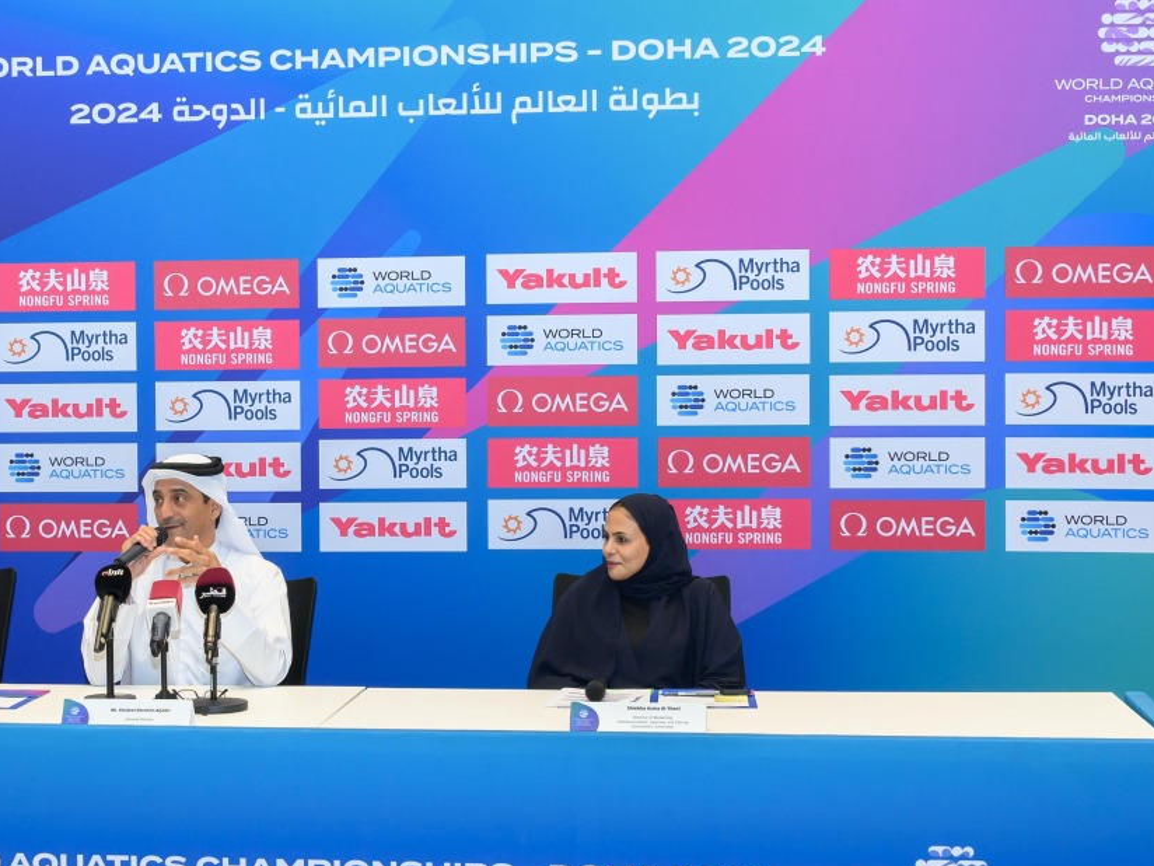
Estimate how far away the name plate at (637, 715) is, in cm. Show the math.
Opposite edges: (569, 717), (707, 717)
Actual span across the line of sight: about 26.8 cm
Span in the image = 707 - 569 = 138 px
Focal length: about 1770 px
Depth = focal length * actual span / span in the image = 1770 * 26.8 / 138 = 343.7 cm
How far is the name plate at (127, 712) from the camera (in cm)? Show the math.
Opposite edges: (62, 711), (194, 713)
Actual span across the line of sight: about 26.6 cm
Span in the image = sqrt((194 - 62)^2 + (713 - 711)^2) = 132 px
Depth = focal length * actual span / span in the image = 1770 * 26.6 / 132 = 356.7 cm
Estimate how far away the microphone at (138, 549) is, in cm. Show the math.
Opposite edges: (114, 565), (169, 527)
Actual span across the line of sight: about 14.7 cm
Span in the image = sqrt((169 - 114)^2 + (565 - 527)^2) = 67 px
Depth = focal length * actual span / span in the image = 1770 * 14.7 / 67 = 388.3 cm
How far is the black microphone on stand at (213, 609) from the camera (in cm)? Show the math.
Opposite edges: (220, 566), (220, 713)
Actual span across the line of sight: about 30.1 cm
Span in the image = 713 - 566 = 147 px
Depth = focal length * actual span / span in the image = 1770 * 30.1 / 147 = 362.4 cm
